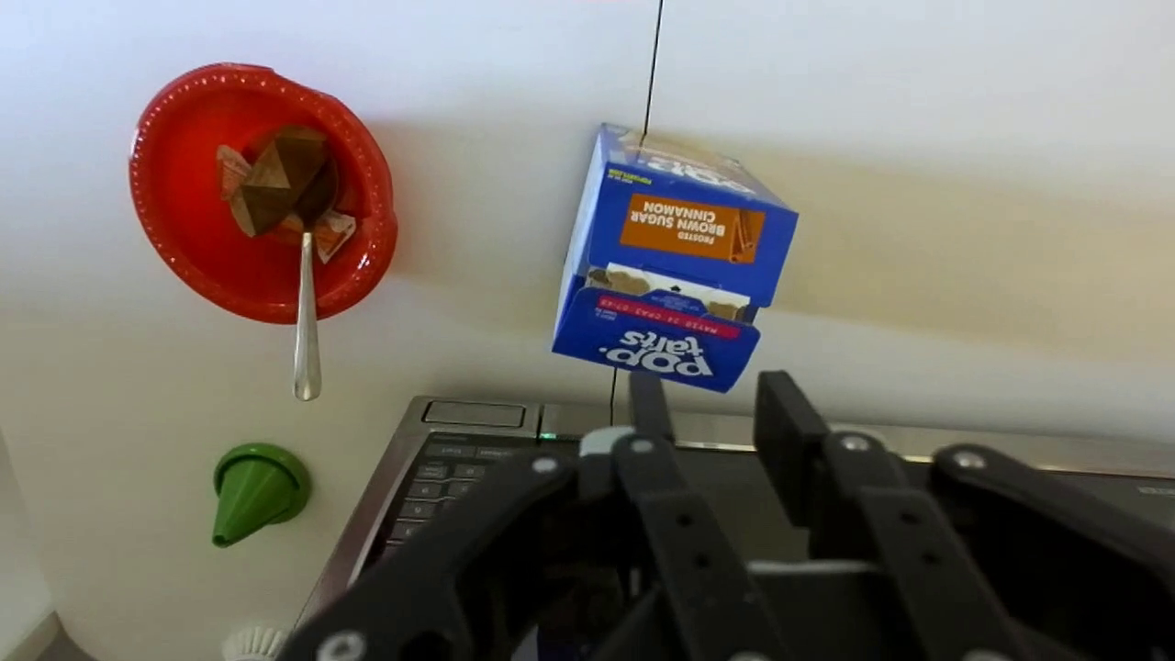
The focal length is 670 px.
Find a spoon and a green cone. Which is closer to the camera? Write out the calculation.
Spoon: at (307, 322), depth ≈ 41.0 cm
Green cone: at (262, 497), depth ≈ 49.5 cm
Depths: 41.0 < 49.5
Closer: spoon
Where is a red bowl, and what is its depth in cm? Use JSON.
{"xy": [203, 230], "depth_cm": 41.3}
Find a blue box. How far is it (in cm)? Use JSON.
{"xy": [693, 230], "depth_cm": 29.8}
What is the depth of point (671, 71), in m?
0.403
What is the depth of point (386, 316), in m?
0.468
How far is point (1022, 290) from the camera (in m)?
0.457
